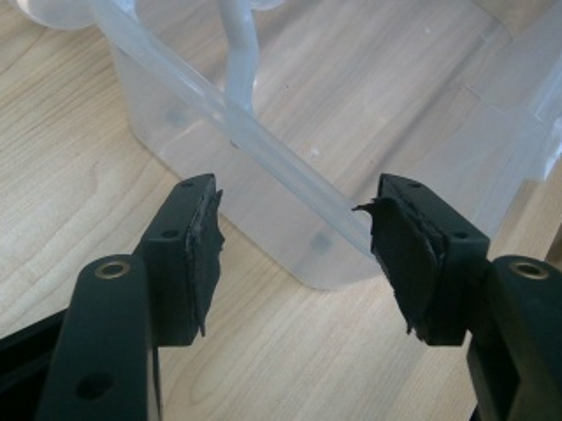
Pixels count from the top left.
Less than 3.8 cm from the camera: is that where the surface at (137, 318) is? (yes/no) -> No.
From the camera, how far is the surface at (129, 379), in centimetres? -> 5.1 cm.
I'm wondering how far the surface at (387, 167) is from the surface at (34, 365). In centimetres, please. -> 23.7 cm.
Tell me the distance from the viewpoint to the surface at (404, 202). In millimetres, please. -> 98 mm.
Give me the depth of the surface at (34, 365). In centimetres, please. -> 6.4 cm.
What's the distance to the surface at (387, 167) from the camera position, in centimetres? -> 26.3 cm.
